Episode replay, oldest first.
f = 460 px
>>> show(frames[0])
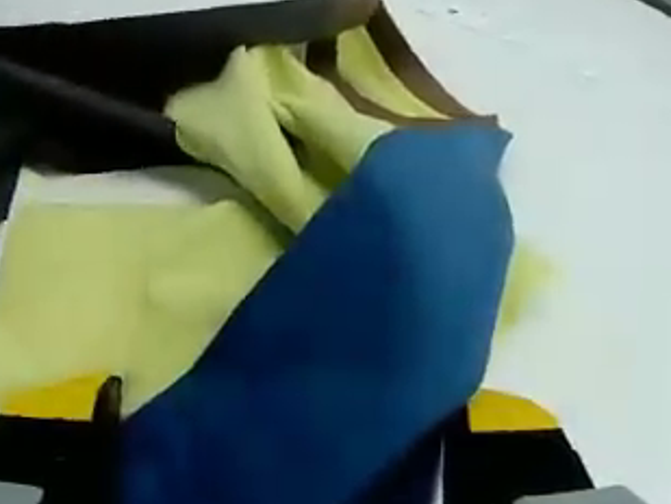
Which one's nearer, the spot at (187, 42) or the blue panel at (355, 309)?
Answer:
The blue panel at (355, 309)
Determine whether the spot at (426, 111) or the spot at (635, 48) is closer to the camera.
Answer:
The spot at (426, 111)
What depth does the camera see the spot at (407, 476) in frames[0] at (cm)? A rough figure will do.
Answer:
9 cm
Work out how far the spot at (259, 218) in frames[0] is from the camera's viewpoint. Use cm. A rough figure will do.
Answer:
15 cm
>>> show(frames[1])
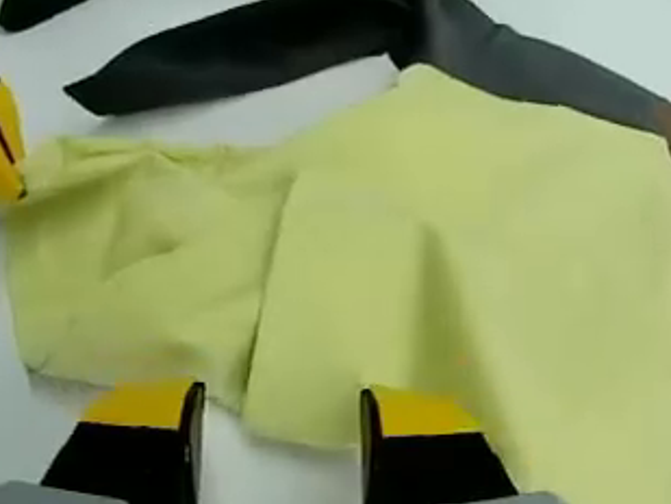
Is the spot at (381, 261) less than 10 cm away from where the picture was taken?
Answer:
No
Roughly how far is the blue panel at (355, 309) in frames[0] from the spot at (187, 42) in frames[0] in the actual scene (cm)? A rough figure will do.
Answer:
14 cm
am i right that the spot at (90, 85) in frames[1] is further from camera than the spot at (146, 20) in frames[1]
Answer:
No
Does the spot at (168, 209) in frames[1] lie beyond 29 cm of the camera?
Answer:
No
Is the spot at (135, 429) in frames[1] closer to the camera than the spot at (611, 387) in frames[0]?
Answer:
Yes
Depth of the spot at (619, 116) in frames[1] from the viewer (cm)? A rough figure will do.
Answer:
22 cm
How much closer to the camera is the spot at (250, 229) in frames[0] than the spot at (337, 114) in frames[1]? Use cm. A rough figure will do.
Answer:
5 cm
